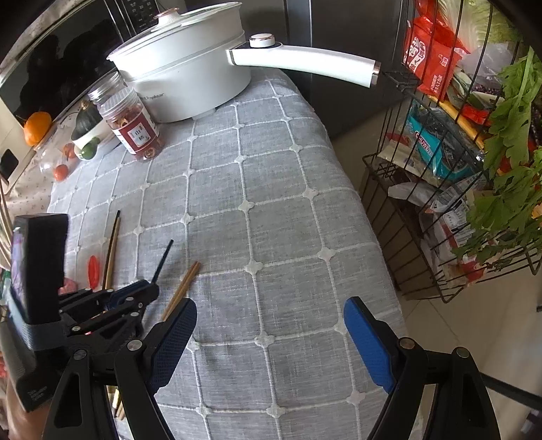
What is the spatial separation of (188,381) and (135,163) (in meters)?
0.326

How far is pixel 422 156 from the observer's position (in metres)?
0.226

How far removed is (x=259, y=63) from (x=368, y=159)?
263mm

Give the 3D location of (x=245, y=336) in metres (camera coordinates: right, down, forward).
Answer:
(-0.023, 0.104, 0.174)

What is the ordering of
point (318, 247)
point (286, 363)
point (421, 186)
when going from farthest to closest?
point (421, 186) → point (318, 247) → point (286, 363)

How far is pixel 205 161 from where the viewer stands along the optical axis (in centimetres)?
27.6

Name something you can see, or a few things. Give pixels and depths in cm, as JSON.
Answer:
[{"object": "bamboo chopsticks", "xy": [184, 288], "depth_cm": 19.8}]

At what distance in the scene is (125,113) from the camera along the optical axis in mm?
216

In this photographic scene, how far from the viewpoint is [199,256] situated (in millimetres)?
216

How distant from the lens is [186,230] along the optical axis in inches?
9.15

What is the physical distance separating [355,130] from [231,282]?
2.329 ft

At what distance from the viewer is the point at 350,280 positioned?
0.185m

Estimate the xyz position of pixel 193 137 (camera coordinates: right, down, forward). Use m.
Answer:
(-0.118, -0.130, 0.303)

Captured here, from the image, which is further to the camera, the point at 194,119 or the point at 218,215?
the point at 194,119

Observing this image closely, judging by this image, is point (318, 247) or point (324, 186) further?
point (324, 186)

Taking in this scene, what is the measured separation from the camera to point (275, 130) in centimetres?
28.5

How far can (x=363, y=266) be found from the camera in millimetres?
189
